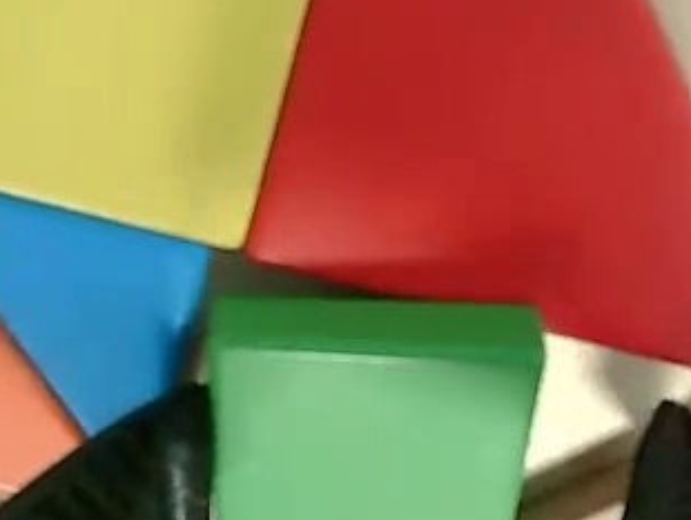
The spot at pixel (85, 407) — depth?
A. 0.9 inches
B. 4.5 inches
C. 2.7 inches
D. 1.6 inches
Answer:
B
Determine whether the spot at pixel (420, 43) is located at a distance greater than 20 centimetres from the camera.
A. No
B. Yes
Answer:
A
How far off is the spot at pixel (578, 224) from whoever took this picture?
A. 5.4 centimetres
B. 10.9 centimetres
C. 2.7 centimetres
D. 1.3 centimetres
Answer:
B
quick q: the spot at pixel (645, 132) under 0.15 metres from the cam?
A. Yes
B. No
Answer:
A
